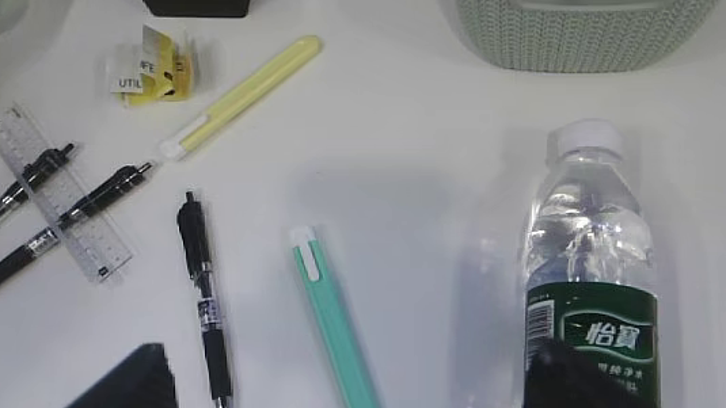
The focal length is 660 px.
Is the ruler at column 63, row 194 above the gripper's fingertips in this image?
yes
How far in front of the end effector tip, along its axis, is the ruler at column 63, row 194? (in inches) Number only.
12.5
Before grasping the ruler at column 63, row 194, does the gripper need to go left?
yes
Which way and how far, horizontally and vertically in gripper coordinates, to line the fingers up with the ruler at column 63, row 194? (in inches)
left 7.1 / down 3.7
